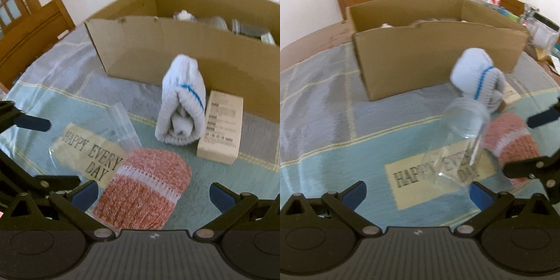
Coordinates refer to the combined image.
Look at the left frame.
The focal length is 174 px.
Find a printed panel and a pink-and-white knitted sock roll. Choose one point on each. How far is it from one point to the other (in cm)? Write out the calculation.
Printed panel: at (90, 154), depth ≈ 19.8 cm
Pink-and-white knitted sock roll: at (144, 189), depth ≈ 13.4 cm
Offset across the image ≈ 7.2 cm
Depth offset = 19.8 - 13.4 = 6.4 cm
Straight-line distance = sqrt(offset across the image^2 + depth offset^2) = sqrt(7.2^2 + 6.4^2) = 9.6 cm
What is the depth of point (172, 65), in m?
0.15
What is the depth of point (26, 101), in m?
0.27
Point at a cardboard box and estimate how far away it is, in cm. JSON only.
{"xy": [230, 60], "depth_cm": 14.0}
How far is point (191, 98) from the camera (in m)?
0.14
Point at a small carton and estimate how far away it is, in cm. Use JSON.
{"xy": [222, 128], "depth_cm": 16.4}
